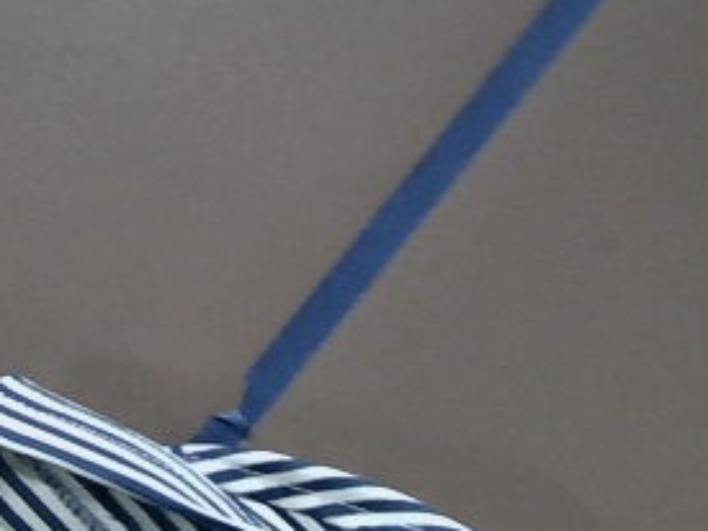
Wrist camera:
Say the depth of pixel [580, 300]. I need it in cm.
28.4 centimetres.
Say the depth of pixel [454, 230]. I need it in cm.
28.7 centimetres.
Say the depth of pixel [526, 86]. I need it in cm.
29.3 centimetres.
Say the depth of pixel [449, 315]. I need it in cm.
28.4 centimetres.
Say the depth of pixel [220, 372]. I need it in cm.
28.3 centimetres.
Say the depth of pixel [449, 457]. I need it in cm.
27.8 centimetres.
